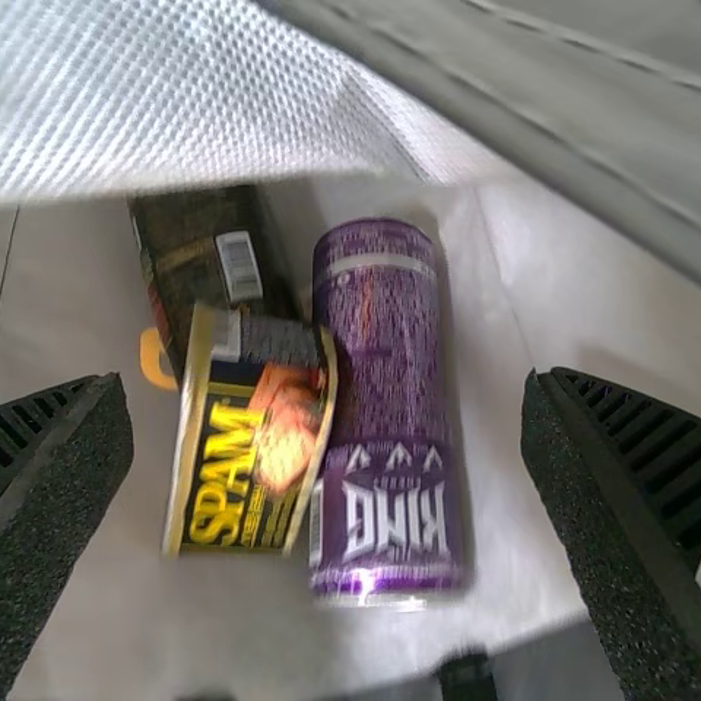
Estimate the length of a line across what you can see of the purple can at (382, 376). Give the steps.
Actual span ≈ 15.8 cm
Opposite edges: (376, 217), (392, 595)
Span in pixels = √((392 - 376)² + (595 - 217)²) = 378 px
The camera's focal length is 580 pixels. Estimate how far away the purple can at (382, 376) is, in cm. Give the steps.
Depth = focal length × actual span / span in pixels = 580 × 15.8 / 378 = 24.2 cm
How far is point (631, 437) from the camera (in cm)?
8.9
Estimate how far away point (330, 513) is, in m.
0.213
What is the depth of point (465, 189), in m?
0.309
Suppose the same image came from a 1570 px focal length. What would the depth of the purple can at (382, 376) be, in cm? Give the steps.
Depth = focal length × actual span / span in pixels = 1570 × 15.8 / 378 = 65.6 cm
